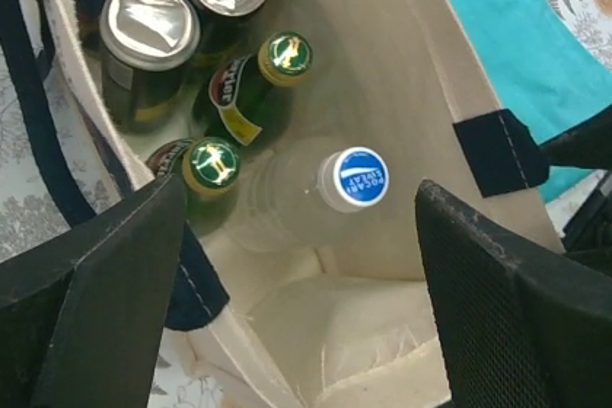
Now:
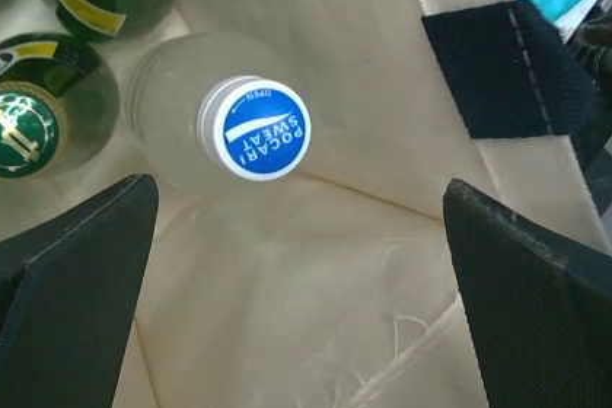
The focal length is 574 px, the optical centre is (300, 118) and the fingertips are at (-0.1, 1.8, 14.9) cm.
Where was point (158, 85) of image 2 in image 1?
[282, 168]
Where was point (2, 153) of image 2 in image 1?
[210, 172]
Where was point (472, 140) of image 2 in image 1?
[484, 198]
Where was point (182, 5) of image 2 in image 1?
[277, 145]
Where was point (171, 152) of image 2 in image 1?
[291, 204]
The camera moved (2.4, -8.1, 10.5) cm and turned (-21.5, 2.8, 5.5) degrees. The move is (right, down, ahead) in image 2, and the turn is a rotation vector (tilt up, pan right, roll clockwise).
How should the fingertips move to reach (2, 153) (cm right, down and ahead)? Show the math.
Same point in image 1: (210, 172)
Lens distortion: small
Corrected for the turn = (210, 172) rotated by (21.5, -2.8, -5.5) degrees = (172, -38)
Disparity in y = -38 − 153 = -191 px
Pixels from centre = -38 − 118 = -156 px
Depth = (focal length × move down − pixels from centre × move ahead) / disparity = (574 × (-8.1) − (-156) × 10.5) / (-191) = (-4649.4 − (-1638)) / (-191) = -3011.4 / (-191) = 15.8 cm
Right of the camera = (x − centre x) × depth / focal length = (2 − 300) × 15.8 / 574 = -8.2 cm
Down from the camera = (y − centre y) × depth / focal length = (153 − 118) × 15.8 / 574 = 1.0 cm
Offset = (right, down, depth) − fingertips = (-8.2, 1.0, 15.8) − (-0.1, 1.8, 14.9) = (-8.1, -0.8, 0.9) cm
Between the fingers? no
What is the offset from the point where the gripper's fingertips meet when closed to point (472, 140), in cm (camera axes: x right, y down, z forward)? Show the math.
Same point in image 1: (484, 198)
Lens distortion: small
Corrected for the turn = (484, 198) rotated by (21.5, -2.8, -5.5) degrees = (454, -37)
Disparity in y = -37 − 140 = -177 px
Pixels from centre = -37 − 118 = -155 px
Depth = (focal length × move down − pixels from centre × move ahead) / disparity = (574 × (-8.1) − (-155) × 10.5) / (-177) = (-4649.4 − (-1627.5)) / (-177) = -3021.9 / (-177) = 17.1 cm
Right of the camera = (x − centre x) × depth / focal length = (472 − 300) × 17.1 / 574 = 5.1 cm
Down from the camera = (y − centre y) × depth / focal length = (140 − 118) × 17.1 / 574 = 0.7 cm
Offset = (right, down, depth) − fingertips = (5.1, 0.7, 17.1) − (-0.1, 1.8, 14.9) = (5.2, -1.1, 2.2) cm
Between the fingers? no
